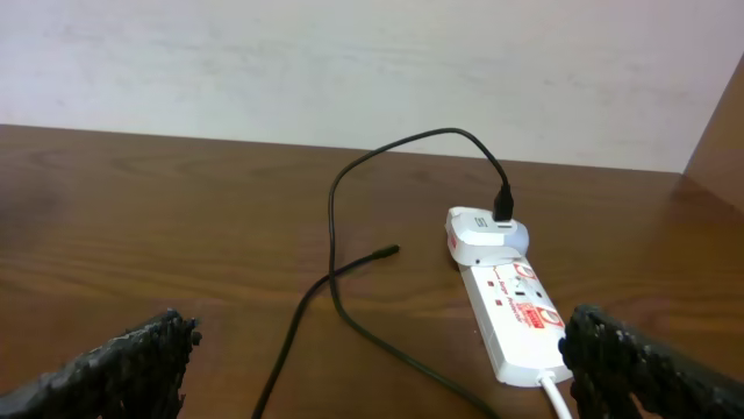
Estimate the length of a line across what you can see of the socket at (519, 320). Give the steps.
Real size ≈ 6.2 cm
Edge pixels: (480, 333), (554, 309)
Size in pixels = √((554 − 480)² + (333 − 309)²) = 78 px
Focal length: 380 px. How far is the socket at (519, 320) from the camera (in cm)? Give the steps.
Depth = focal length × real size ÷ size in pixels = 380 × 6.2 ÷ 78 = 30.2 cm
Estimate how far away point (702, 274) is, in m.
0.40
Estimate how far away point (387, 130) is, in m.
0.60
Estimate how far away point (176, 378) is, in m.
0.09
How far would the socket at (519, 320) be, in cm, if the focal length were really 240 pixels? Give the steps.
Depth = focal length × real size ÷ size in pixels = 240 × 6.2 ÷ 78 = 19.1 cm
